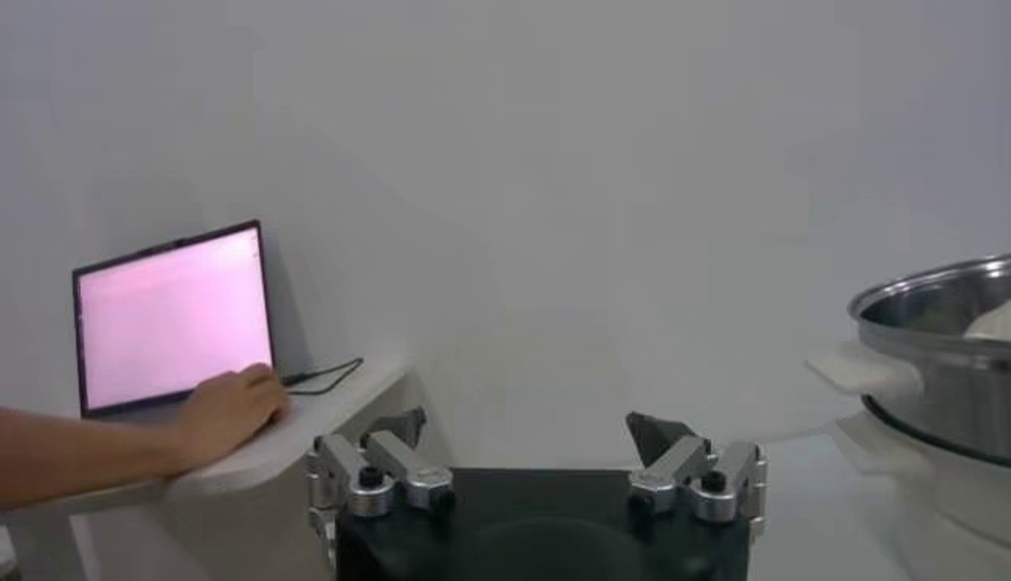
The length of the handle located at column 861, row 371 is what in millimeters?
Around 69 millimetres.
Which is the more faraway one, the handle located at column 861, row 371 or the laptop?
The laptop.
